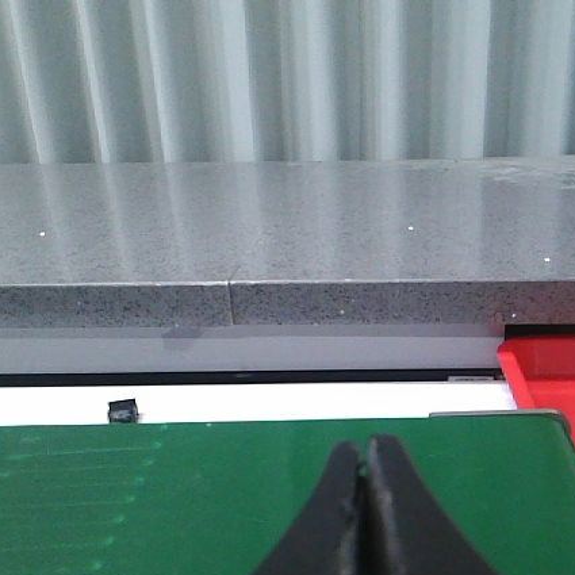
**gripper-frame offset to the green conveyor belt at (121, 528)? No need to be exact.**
left: 4 in, down: 5 in and forward: 6 in

